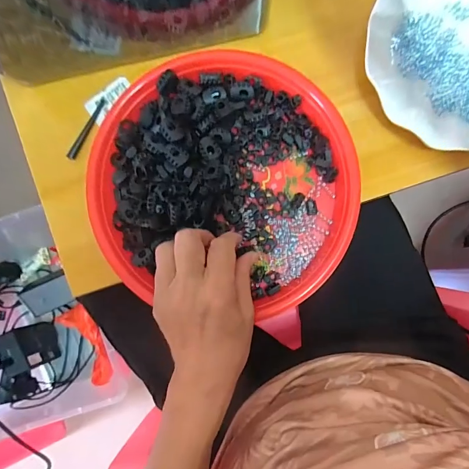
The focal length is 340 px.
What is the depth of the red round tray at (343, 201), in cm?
31.2
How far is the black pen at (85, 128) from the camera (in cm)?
33.0
